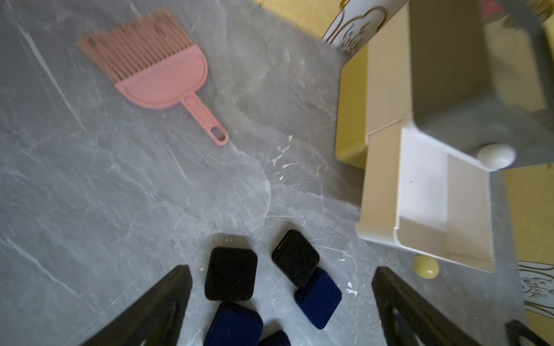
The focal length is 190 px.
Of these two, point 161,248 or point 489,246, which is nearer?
point 161,248

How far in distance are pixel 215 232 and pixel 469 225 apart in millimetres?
384

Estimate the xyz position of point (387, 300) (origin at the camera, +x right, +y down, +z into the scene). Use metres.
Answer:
(0.047, 0.054, 0.084)

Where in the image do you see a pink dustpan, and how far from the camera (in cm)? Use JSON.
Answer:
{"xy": [156, 69], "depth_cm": 25.9}

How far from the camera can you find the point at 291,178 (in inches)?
12.42

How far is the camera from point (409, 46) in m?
0.261

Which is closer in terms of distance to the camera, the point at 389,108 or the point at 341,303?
the point at 389,108

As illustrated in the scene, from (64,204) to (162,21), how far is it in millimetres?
249

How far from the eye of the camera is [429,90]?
221 millimetres

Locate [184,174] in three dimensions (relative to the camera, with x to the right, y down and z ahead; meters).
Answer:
(-0.124, 0.008, 0.256)

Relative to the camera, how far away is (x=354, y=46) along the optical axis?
1.442 ft

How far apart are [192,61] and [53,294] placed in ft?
0.960

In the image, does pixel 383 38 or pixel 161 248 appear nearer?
pixel 161 248

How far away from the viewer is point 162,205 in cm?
23.9

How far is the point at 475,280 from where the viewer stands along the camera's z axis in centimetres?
45.4

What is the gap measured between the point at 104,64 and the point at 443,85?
394mm

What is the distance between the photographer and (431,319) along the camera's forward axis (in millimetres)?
63

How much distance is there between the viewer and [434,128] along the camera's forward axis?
8.64 inches
